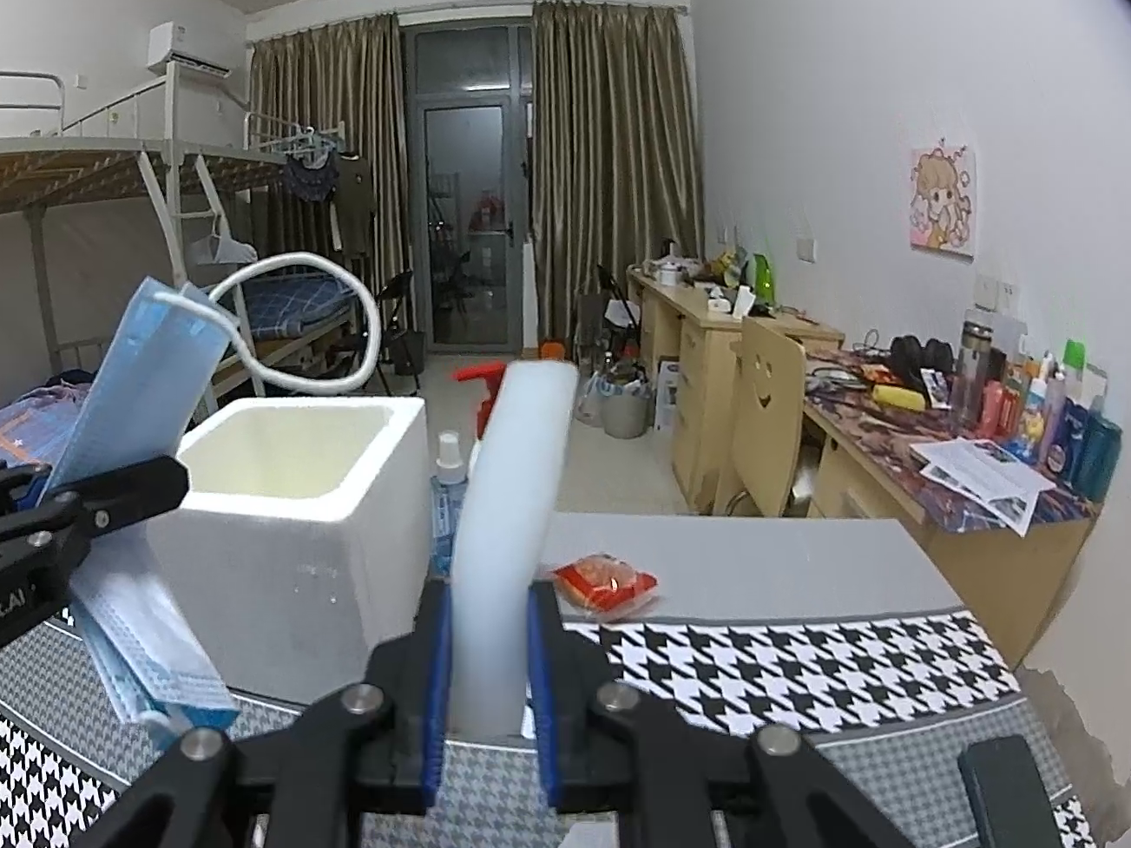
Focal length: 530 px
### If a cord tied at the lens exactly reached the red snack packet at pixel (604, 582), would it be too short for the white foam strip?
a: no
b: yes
a

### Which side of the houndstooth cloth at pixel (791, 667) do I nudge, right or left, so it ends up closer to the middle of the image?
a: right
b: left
a

